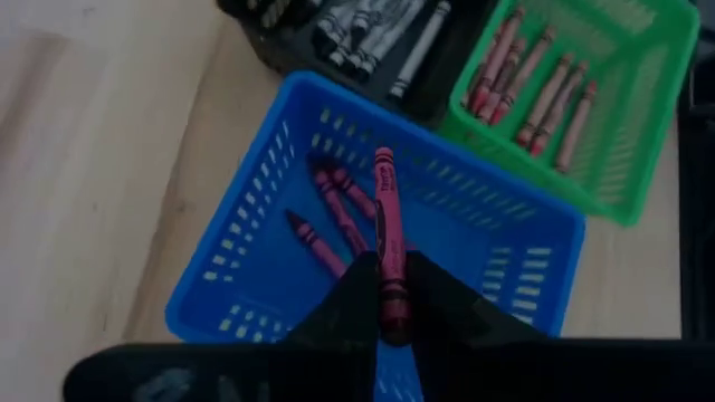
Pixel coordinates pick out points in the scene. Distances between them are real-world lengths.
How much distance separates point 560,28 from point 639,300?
0.19 meters

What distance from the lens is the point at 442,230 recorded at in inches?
8.38

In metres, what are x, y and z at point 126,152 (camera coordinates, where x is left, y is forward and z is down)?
(0.120, 0.184, -0.027)

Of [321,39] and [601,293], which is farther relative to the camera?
[601,293]

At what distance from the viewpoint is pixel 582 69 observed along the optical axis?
0.822 feet

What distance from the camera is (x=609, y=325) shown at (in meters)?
0.23

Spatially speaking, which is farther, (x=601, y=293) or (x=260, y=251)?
(x=601, y=293)

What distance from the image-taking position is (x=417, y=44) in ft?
0.73

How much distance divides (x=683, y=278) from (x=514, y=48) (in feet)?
0.65

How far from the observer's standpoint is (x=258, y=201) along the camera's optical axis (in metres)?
0.17

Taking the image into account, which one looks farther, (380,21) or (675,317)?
(675,317)

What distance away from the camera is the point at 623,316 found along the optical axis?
0.23 meters

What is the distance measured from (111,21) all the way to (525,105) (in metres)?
0.25

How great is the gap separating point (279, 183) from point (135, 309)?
9.2cm

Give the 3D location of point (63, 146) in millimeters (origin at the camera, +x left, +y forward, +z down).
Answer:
(148, 178, -29)

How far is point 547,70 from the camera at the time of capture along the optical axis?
0.25 meters

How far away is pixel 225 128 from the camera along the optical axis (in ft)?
0.65
